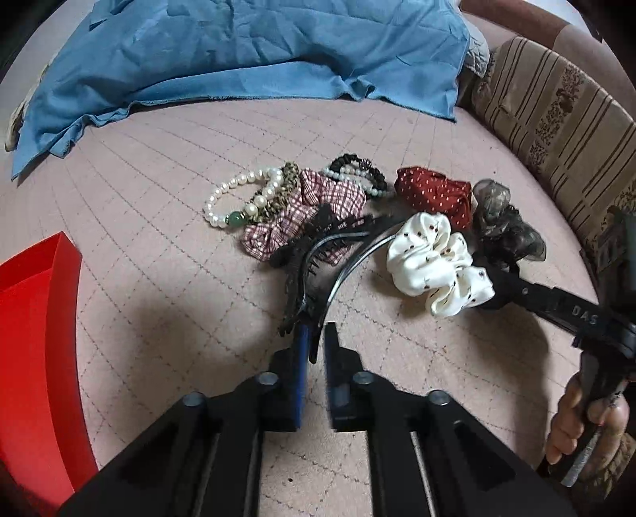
### Which has more distance from the camera: the point at (x=223, y=405) or the point at (x=504, y=158)?
1. the point at (x=223, y=405)
2. the point at (x=504, y=158)
2

### I'd like the distance from the camera to the point at (x=149, y=377).
1. 45.8 cm
2. 22.9 cm
3. 91.8 cm
4. 11.4 cm
4

### How far back from the lens is the point at (x=316, y=213)?
1. 31.6 cm
2. 4.5 cm
3. 16.5 cm
4. 8.6 cm
3

### Estimate the distance from the camera to the point at (x=264, y=276).
1. 59.3 cm
2. 16.4 cm
3. 8.6 cm
4. 31.2 cm
2

